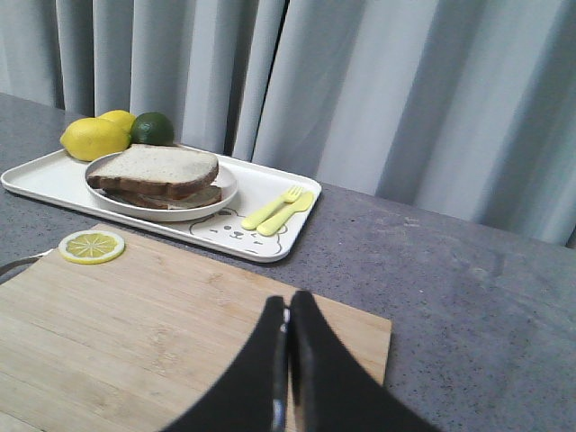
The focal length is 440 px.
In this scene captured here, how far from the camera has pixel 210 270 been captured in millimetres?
441

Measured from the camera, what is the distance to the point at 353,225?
0.621m

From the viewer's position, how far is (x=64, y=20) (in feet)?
2.622

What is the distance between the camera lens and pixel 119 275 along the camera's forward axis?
0.410 metres

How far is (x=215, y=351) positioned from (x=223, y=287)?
0.082m

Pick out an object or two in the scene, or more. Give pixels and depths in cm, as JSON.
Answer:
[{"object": "sandwich", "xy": [156, 176], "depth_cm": 53.4}, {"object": "tray", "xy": [261, 241], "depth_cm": 53.5}]

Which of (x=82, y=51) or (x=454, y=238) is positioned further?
(x=82, y=51)

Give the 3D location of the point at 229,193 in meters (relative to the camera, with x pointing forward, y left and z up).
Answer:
(0.603, 0.076, 0.016)

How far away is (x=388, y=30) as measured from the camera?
659 mm

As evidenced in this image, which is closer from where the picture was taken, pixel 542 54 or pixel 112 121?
pixel 542 54

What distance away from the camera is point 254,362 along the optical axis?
8.0 cm

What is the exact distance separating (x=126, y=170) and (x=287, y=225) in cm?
21.2

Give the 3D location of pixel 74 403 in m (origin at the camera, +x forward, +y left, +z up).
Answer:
(0.288, 0.136, -0.128)

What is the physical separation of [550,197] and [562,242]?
72 mm

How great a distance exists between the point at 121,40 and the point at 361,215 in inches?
21.38

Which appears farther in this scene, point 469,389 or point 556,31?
point 556,31

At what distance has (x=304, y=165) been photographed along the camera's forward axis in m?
0.801

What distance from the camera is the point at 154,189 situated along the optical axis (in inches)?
20.77
